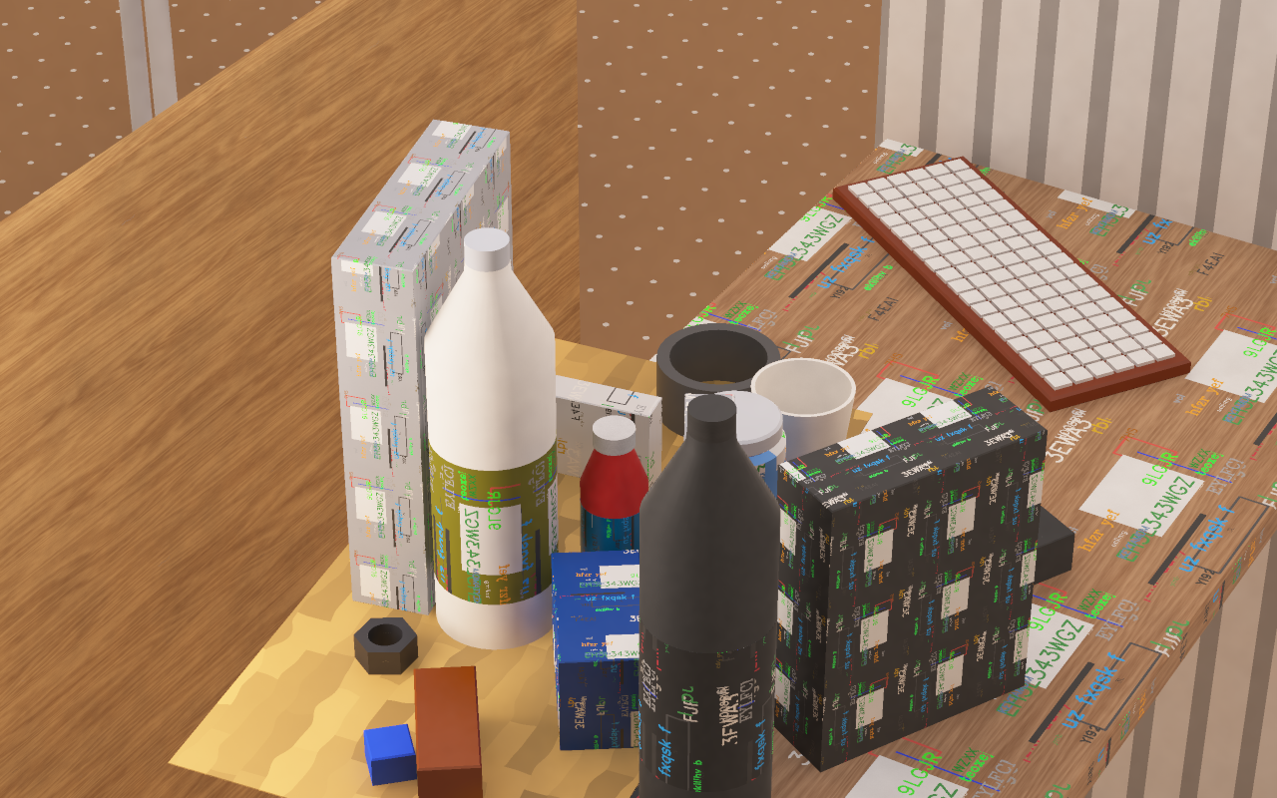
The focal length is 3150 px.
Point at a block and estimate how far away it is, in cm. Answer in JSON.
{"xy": [447, 733], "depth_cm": 206.9}
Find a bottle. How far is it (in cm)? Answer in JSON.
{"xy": [492, 453], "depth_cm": 211.9}
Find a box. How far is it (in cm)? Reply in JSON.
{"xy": [597, 648], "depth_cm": 209.4}
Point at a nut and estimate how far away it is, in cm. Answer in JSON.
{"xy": [385, 645], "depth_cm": 218.6}
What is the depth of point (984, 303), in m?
2.557
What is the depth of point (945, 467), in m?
2.026
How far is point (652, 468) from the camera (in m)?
2.365
